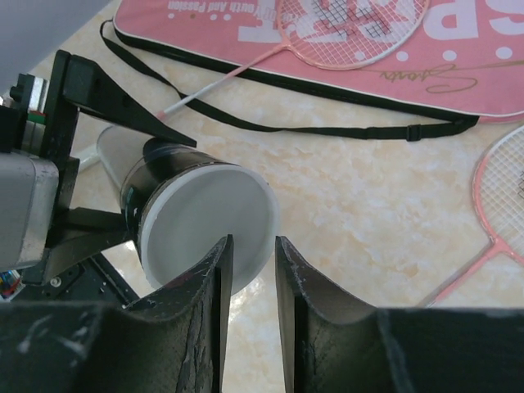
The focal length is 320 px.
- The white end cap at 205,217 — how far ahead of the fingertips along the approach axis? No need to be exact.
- 1 centimetre
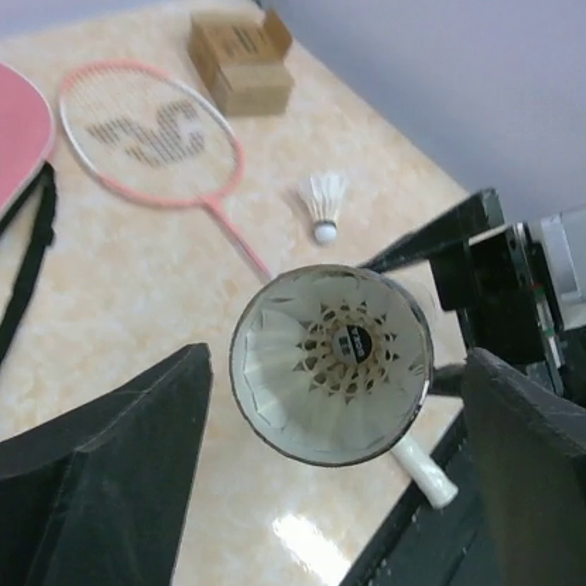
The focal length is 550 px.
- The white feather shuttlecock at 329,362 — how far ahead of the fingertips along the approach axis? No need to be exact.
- 3 centimetres
